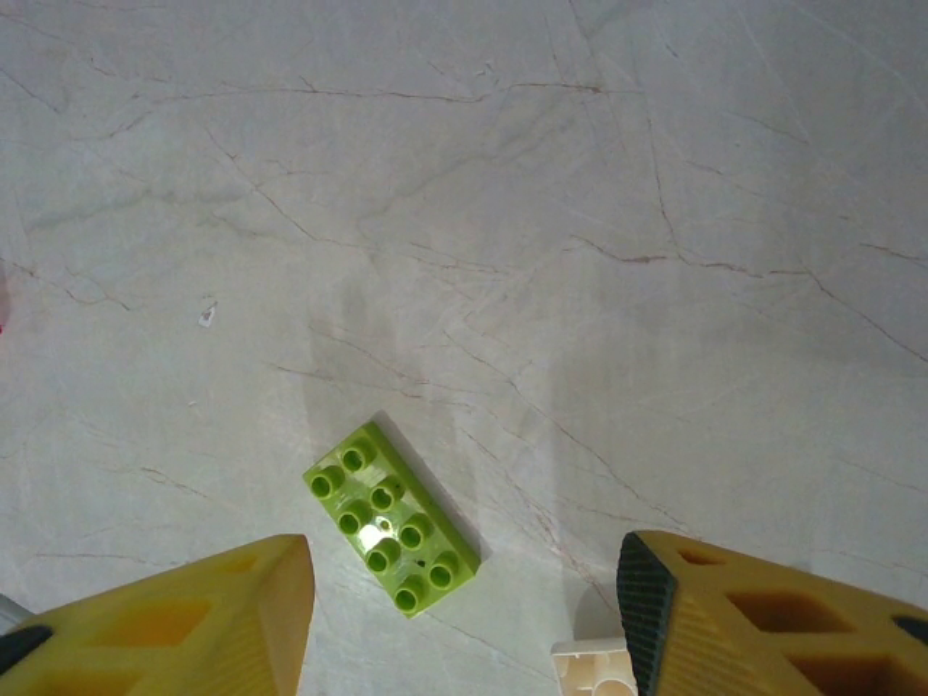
**Wiping the photo from its right edge toward its left edge, which gets reached sooner, the lime green lego located at (389, 518) or the beige lego located at (598, 670)?**
the beige lego

**After mirroring the image top-to-bottom, which would appear higher, the beige lego located at (598, 670) or the lime green lego located at (389, 518)?**
the beige lego

**If the photo were rotated 90 degrees clockwise, would the beige lego located at (598, 670) appear above or below the lime green lego located at (389, 518)?**
below

